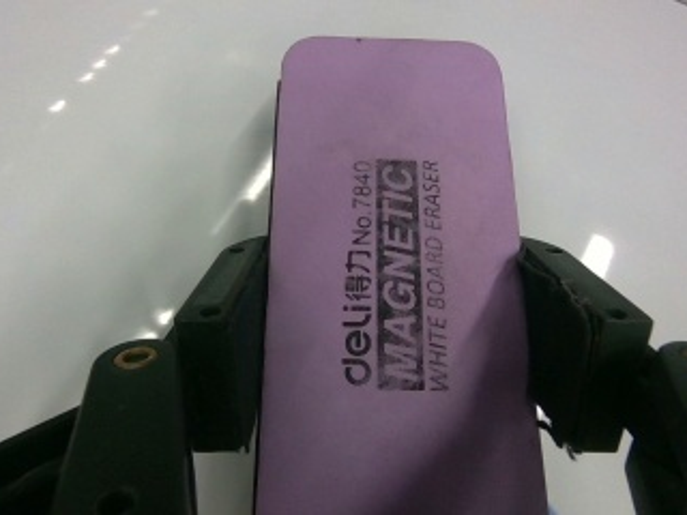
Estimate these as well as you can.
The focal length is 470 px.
<question>I'd like the distance from the camera to the point at [159, 39].</question>
<answer>14 centimeters</answer>
<question>Distance from the point at [256, 475] to the point at [366, 254]?</question>
<answer>4 centimeters</answer>
<question>What's the distance between the point at [499, 164] and the point at [265, 282]?</question>
<answer>5 centimeters</answer>
<question>What distance is the point at [499, 164] from the camera at?</question>
<answer>9 centimeters</answer>
<question>depth from camera for the point at [366, 254]</question>
<answer>8 centimeters</answer>
<question>Determine whether the point at [265, 282] is located at a distance greater than 10 centimeters from the camera. Yes or no?</question>
<answer>No</answer>
<question>What is the depth value of the point at [256, 475]?</question>
<answer>7 centimeters</answer>
<question>Could you tell me how far apart the point at [499, 183] and the point at [398, 129] really are?</question>
<answer>2 centimeters</answer>
